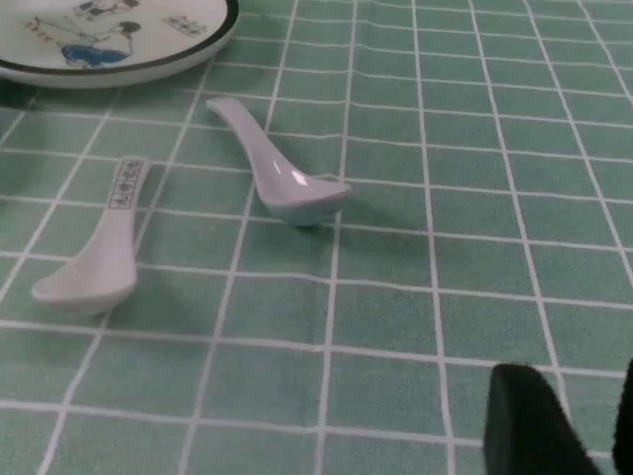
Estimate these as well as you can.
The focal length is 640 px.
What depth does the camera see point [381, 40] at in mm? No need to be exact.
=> 485
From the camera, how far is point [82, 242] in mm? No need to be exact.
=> 316
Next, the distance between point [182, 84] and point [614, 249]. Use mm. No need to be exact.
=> 282
